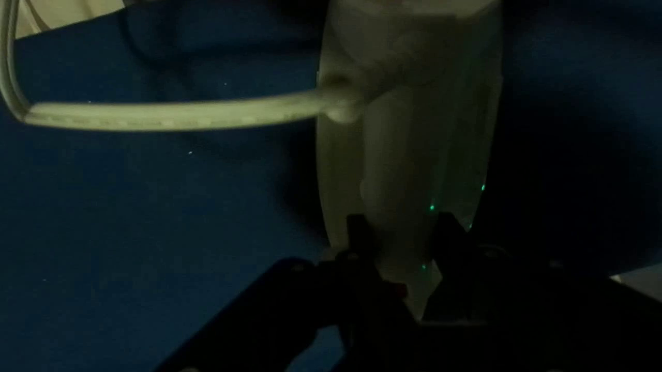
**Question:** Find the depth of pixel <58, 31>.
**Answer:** 10.8 inches

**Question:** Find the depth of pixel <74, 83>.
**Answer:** 11.3 inches

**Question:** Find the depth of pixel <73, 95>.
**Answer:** 11.4 inches

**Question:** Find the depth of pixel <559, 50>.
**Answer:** 9.3 inches

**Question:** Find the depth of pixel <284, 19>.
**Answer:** 9.9 inches

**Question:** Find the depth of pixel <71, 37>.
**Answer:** 10.8 inches

